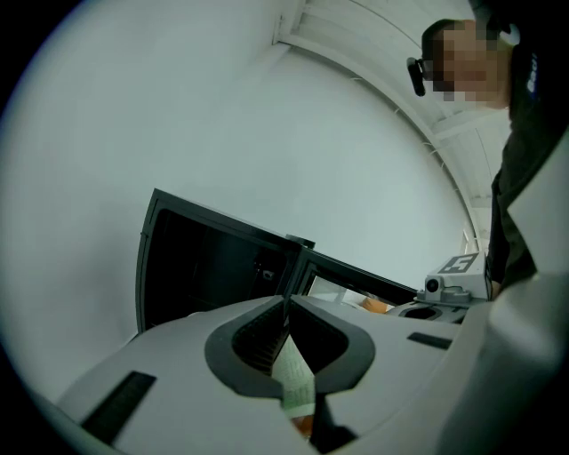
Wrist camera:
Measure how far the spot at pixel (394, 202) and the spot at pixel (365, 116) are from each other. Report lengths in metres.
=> Straight line: 0.783 m.
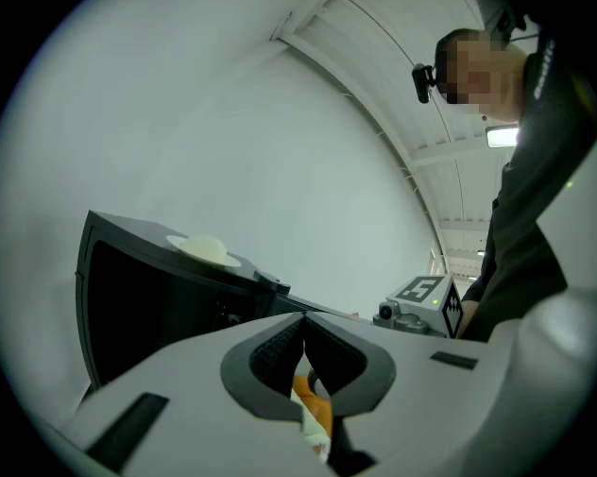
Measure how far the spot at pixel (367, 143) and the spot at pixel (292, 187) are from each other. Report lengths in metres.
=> Straight line: 1.022 m.
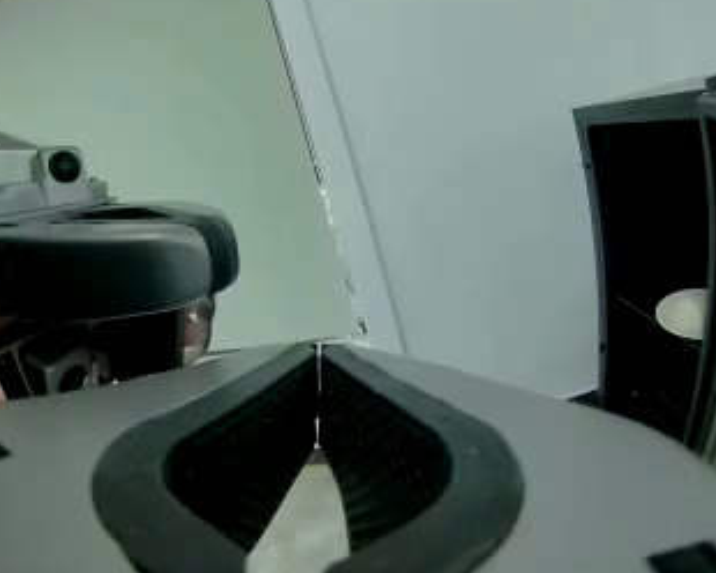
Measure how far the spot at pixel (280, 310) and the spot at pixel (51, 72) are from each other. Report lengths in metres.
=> Straight line: 1.446 m.
